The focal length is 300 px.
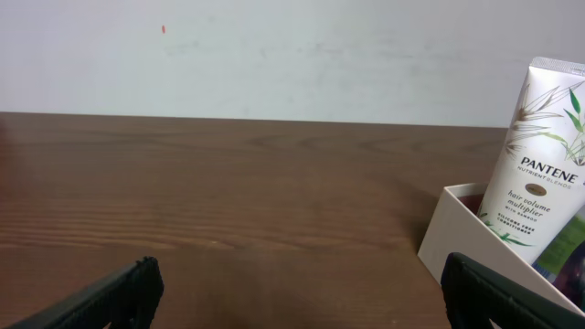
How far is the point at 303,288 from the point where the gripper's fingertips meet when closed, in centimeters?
20.5

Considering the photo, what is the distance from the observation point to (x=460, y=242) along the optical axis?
0.258 m

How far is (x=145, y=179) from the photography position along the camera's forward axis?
418 mm

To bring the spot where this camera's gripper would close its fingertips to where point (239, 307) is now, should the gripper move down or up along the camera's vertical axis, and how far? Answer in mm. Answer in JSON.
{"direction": "down", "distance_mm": 93}

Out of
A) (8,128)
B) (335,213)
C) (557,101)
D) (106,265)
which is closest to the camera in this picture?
(557,101)

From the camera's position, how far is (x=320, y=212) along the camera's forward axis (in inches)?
14.84

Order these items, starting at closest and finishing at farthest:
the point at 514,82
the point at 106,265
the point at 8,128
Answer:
the point at 106,265 → the point at 8,128 → the point at 514,82

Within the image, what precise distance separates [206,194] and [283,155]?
15.0cm

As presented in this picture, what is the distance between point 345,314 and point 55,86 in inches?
25.93

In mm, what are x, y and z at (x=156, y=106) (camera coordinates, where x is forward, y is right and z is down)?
(594, -277, -119)

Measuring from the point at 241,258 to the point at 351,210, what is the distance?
0.502 ft

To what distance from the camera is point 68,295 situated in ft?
0.861

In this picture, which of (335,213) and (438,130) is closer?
(335,213)

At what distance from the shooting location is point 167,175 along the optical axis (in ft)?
1.410

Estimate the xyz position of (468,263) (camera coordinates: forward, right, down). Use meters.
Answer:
(0.083, 0.049, 0.028)

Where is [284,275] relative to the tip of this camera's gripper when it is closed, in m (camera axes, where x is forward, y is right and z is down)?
(0.198, -0.009, 0.075)

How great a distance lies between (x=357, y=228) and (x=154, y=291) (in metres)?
0.292

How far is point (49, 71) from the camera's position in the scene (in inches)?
21.84

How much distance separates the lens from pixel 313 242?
1.094ft

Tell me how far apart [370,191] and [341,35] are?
294 millimetres

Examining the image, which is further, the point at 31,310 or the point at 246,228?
the point at 246,228

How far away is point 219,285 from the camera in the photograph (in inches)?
11.04

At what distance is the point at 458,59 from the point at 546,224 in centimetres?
43.6

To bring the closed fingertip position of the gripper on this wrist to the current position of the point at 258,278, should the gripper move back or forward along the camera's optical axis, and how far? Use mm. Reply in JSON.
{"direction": "forward", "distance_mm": 194}

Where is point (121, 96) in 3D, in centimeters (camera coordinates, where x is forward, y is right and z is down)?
(58.2, -34.3, -13.6)

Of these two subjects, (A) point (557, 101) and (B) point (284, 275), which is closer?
(A) point (557, 101)

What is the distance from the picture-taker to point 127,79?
0.566 m
